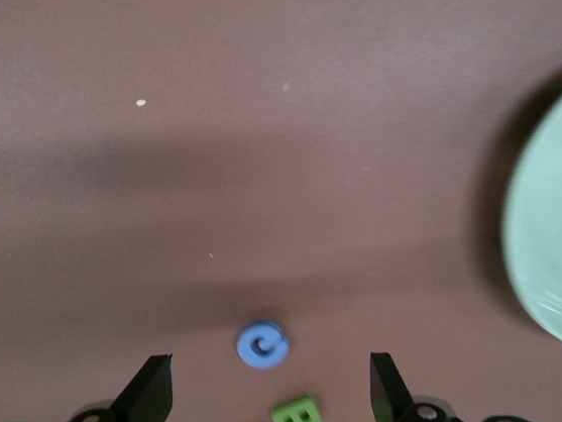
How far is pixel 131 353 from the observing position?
0.851 ft

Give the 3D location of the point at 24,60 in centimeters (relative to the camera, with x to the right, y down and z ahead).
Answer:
(-13.7, -8.1, 21.5)

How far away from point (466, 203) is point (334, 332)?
120 millimetres

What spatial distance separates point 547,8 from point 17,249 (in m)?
0.339

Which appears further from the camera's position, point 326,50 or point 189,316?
point 189,316

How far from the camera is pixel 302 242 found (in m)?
0.244

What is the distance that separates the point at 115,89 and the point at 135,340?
157 millimetres

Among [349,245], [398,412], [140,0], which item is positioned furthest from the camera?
[349,245]

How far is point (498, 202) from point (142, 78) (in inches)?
8.83

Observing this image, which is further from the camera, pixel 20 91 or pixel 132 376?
pixel 132 376

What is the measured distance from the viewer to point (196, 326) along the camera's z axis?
256mm

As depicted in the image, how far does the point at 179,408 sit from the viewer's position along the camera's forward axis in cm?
27.1

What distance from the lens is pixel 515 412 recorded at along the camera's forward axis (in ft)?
0.914

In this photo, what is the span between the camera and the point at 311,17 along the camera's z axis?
21.3 cm

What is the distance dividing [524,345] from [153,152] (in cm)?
27.9

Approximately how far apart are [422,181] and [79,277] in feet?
0.723

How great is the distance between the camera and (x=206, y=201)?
0.236 meters

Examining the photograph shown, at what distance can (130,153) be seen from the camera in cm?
22.8

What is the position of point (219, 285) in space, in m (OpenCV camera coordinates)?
(-0.039, 0.047, 0.249)

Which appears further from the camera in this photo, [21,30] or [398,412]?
[21,30]

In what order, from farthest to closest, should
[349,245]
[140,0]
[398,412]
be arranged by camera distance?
[349,245], [140,0], [398,412]

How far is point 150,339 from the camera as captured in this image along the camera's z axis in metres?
0.257

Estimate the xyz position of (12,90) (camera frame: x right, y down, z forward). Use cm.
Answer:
(-14.6, -6.6, 21.9)
